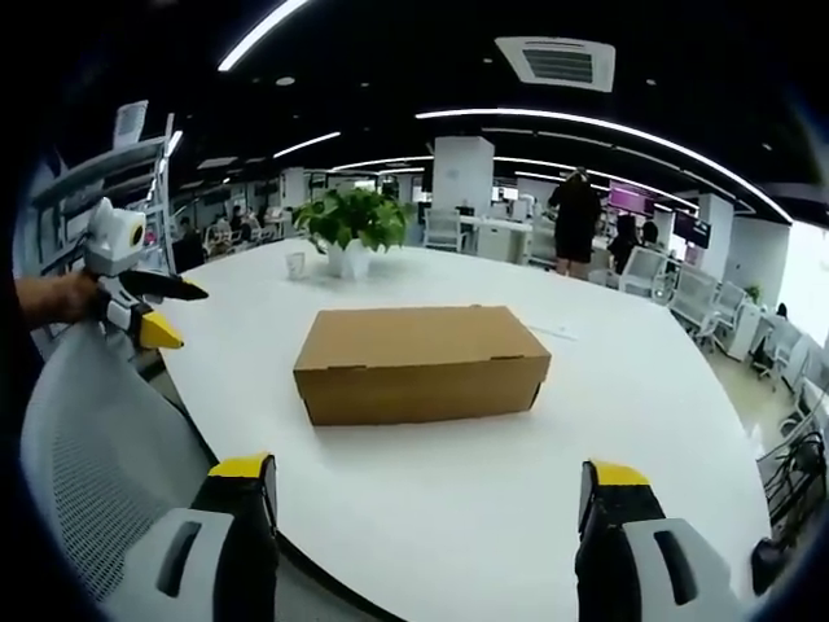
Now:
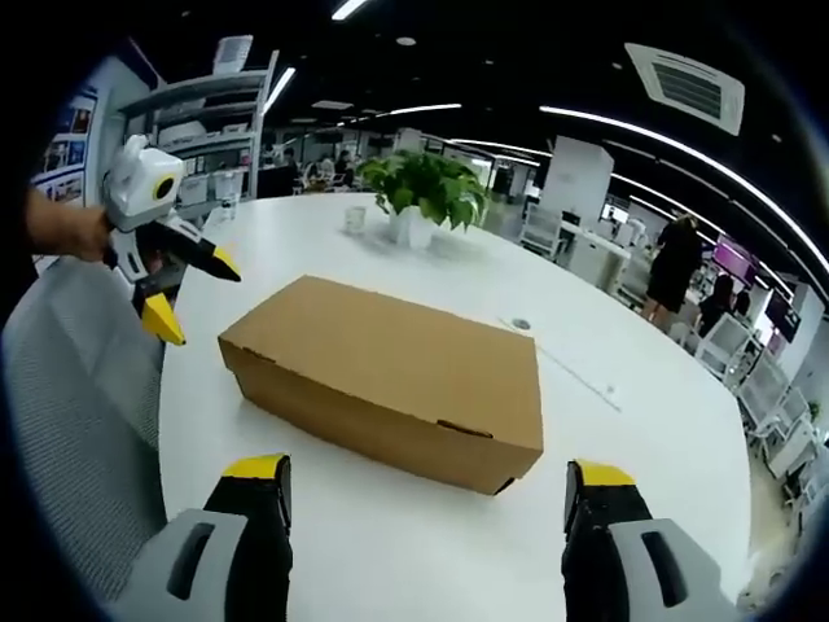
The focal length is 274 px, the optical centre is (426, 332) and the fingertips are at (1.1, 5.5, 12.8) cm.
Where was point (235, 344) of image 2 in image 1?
[316, 368]
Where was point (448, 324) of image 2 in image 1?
[441, 312]
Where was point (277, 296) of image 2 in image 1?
[314, 329]
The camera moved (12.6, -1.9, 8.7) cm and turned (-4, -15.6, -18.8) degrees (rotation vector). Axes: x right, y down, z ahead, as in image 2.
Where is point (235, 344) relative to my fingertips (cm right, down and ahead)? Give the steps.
In image 1: (316, 368)
Lens distortion: too large to triangulate
Depth ≈ 20.1 cm
Right of the camera ≈ -17.1 cm
Down from the camera ≈ 1.0 cm
Offset = (right, down, depth) - fingertips = (-17.1, 1.0, 20.1) - (1.1, 5.5, 12.8) = (-18.2, -4.5, 7.3) cm
Between the fingers? no
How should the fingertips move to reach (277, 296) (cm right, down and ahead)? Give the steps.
In image 1: (314, 329)
Lens distortion: too large to triangulate
Depth ≈ 27.6 cm
Right of the camera ≈ -16.8 cm
Down from the camera ≈ -4.2 cm
Offset = (right, down, depth) - fingertips = (-16.8, -4.2, 27.6) - (1.1, 5.5, 12.8) = (-17.9, -9.7, 14.8) cm
Between the fingers? no
